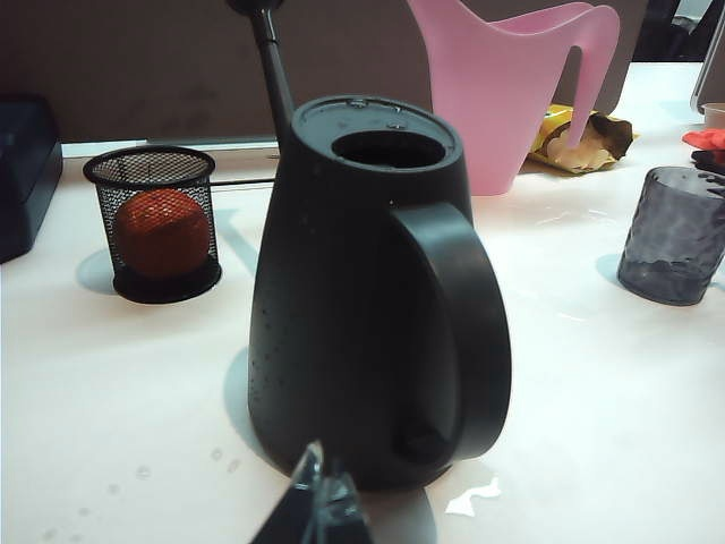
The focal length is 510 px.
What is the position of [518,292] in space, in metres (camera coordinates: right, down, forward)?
(0.125, 0.017, 0.442)

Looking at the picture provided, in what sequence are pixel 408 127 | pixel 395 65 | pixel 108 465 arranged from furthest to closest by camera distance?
1. pixel 395 65
2. pixel 108 465
3. pixel 408 127

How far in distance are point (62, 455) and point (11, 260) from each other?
0.827ft

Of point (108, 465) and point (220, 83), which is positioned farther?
point (220, 83)

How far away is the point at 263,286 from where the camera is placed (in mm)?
253

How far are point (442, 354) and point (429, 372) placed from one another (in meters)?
0.01

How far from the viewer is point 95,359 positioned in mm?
345

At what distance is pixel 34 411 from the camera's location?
30.4 centimetres

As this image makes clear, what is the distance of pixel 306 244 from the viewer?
8.68 inches

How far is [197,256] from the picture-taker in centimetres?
40.9

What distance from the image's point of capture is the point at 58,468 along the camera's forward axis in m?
0.27

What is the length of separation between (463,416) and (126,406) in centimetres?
22.3

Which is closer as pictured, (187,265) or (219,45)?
(187,265)

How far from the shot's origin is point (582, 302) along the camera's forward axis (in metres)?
0.43

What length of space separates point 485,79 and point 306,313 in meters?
0.42

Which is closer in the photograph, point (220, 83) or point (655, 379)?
point (655, 379)

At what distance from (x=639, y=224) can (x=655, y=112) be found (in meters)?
0.77

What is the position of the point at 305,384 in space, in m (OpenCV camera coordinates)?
(-0.032, 0.053, 0.243)

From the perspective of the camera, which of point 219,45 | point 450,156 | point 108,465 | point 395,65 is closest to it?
point 450,156

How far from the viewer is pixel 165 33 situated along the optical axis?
0.63 metres

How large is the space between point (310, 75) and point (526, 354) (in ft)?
1.71

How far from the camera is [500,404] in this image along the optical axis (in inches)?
7.36

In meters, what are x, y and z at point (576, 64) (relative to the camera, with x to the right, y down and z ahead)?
(0.328, -0.337, 0.832)
